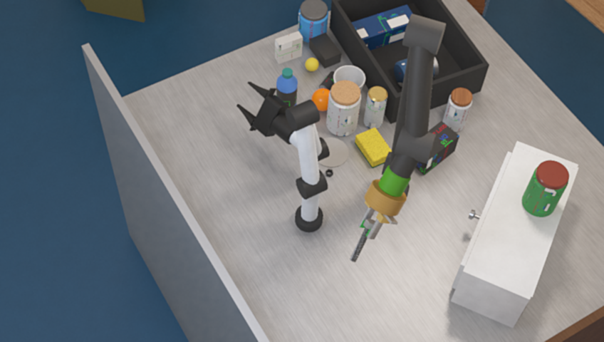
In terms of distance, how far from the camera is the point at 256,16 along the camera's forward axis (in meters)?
3.73

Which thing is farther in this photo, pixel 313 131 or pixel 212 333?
pixel 212 333

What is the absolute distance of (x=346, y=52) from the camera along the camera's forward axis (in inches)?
103.59

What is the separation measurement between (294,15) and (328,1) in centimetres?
17.2

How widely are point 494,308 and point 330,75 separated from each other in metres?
0.83

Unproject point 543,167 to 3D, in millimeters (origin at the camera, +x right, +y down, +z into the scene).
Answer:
(568, -8, 2069)

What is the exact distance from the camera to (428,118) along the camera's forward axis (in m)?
1.78

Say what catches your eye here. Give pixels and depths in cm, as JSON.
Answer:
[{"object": "ball", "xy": [312, 64], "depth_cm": 256.7}, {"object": "box", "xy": [383, 27], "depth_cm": 260.4}]

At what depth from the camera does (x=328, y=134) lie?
97.39 inches

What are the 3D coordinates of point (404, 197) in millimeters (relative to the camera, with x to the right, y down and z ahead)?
(218, 55, 1863)

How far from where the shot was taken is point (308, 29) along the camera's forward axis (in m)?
2.60

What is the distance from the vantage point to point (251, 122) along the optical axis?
2361 mm

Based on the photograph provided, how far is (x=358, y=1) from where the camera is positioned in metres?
2.64

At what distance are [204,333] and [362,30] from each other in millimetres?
990

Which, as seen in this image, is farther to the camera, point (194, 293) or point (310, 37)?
point (310, 37)

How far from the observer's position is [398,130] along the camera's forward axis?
206.7cm

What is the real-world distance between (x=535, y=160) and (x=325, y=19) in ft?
2.48

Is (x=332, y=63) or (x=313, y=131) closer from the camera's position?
(x=313, y=131)
